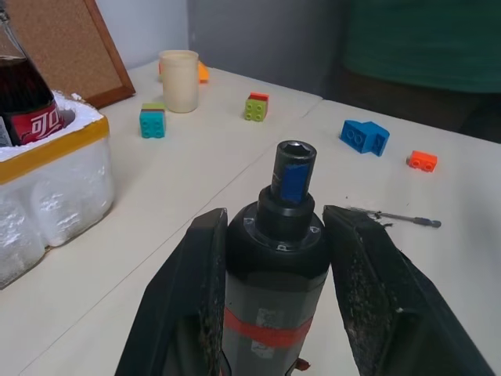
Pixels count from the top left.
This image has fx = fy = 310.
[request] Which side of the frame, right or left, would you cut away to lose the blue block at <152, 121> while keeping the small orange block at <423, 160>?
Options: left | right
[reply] left
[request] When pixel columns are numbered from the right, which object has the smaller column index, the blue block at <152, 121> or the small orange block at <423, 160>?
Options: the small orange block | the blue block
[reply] the small orange block
